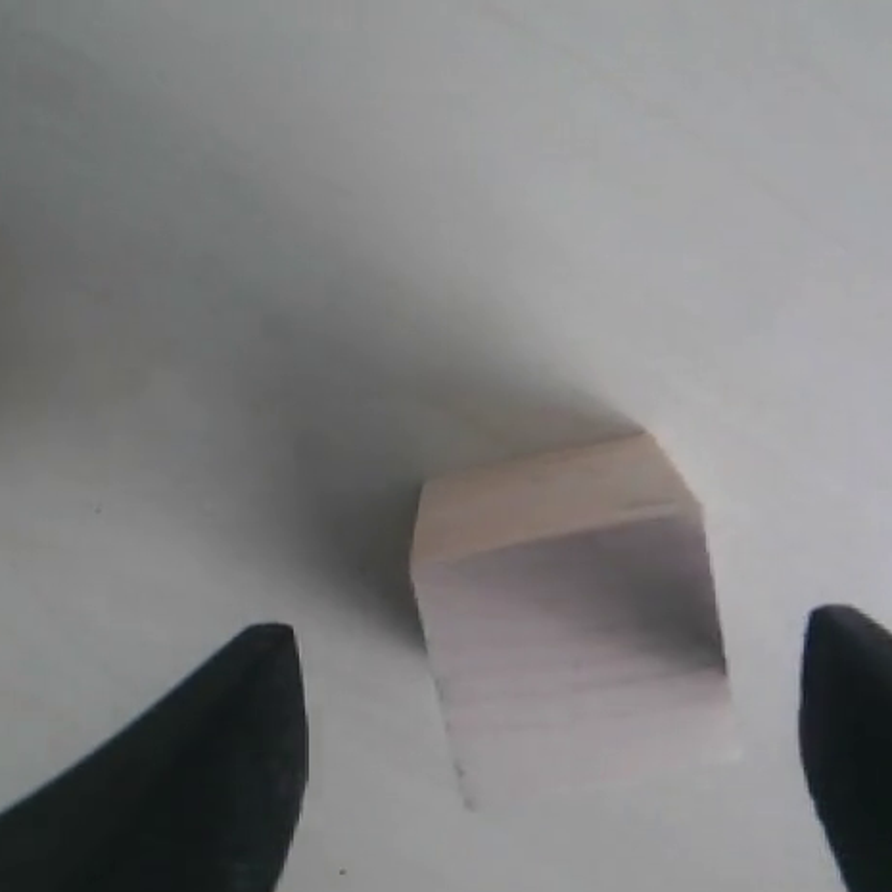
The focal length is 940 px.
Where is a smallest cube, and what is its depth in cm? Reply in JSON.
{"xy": [568, 622], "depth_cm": 12.6}
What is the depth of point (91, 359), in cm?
15.3
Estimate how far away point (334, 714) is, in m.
0.17
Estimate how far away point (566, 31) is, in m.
0.15
